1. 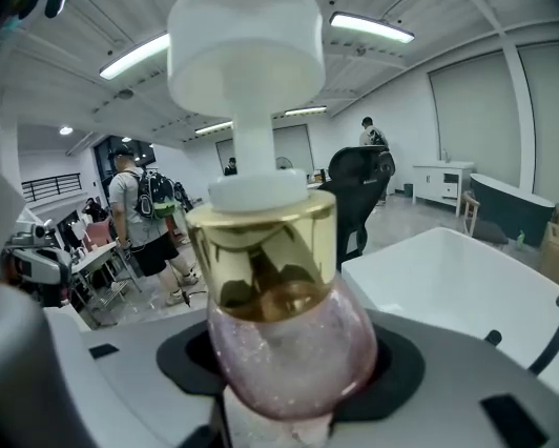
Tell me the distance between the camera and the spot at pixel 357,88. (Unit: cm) 324 centimeters.
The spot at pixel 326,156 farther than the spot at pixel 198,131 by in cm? 192 centimeters.
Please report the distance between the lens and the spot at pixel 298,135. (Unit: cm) 525 centimeters.
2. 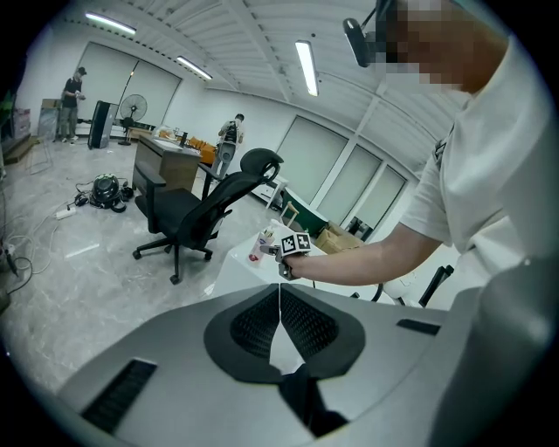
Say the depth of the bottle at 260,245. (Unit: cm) 55 centimeters.
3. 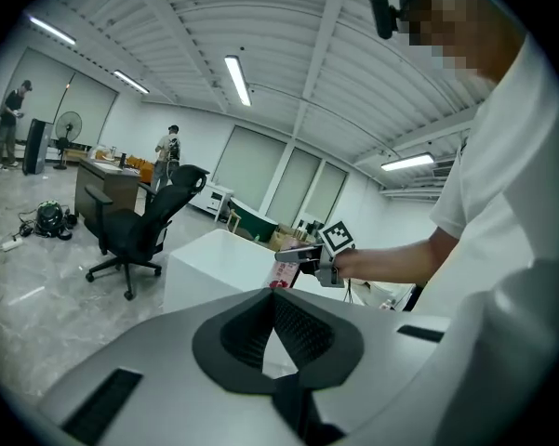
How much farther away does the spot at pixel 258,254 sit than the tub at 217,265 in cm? 42 centimeters.
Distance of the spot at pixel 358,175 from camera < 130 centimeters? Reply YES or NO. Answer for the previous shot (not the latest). NO.
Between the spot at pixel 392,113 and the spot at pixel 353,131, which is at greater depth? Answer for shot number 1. The spot at pixel 353,131.
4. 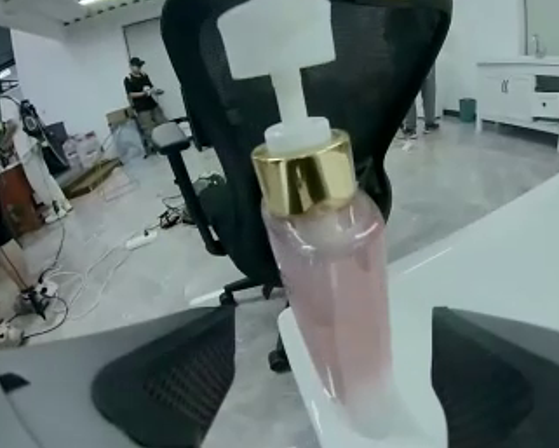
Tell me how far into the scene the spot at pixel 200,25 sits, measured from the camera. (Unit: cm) 24 centimeters.
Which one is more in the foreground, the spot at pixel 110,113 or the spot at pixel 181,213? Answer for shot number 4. The spot at pixel 181,213.
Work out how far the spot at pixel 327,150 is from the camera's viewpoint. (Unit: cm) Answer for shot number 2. 299 centimeters.
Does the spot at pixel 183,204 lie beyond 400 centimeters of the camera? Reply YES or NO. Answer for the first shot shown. NO.
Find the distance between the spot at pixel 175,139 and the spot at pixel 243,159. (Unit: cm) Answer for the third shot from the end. 466 centimeters.
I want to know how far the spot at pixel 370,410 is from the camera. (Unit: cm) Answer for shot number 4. 18 centimeters.
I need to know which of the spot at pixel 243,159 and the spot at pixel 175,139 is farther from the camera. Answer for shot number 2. The spot at pixel 175,139.
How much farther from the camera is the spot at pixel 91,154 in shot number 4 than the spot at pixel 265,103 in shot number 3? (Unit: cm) 159 centimeters.
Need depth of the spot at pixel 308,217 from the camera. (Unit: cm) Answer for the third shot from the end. 282 centimeters.
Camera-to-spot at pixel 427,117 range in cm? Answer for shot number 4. 237 centimeters.
